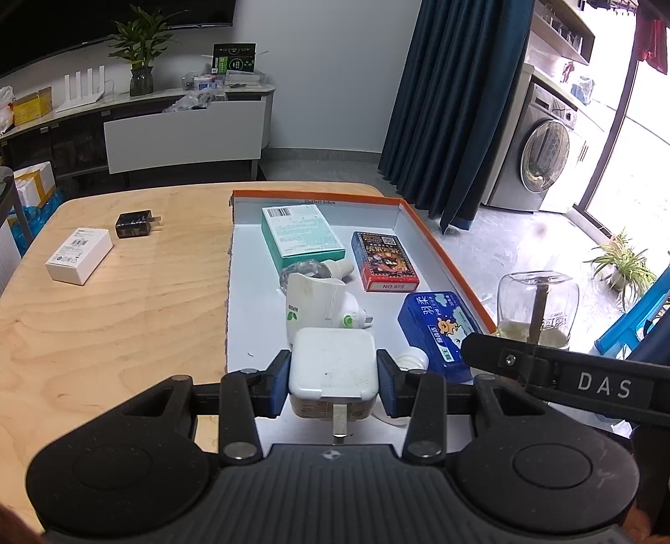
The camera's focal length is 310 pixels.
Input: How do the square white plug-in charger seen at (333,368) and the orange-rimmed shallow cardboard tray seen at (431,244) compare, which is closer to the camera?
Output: The square white plug-in charger
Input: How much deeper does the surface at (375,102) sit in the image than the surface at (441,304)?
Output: 1193 mm
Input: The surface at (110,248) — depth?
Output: 307 mm
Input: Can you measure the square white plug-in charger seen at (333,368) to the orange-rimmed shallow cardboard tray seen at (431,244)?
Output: 255 mm
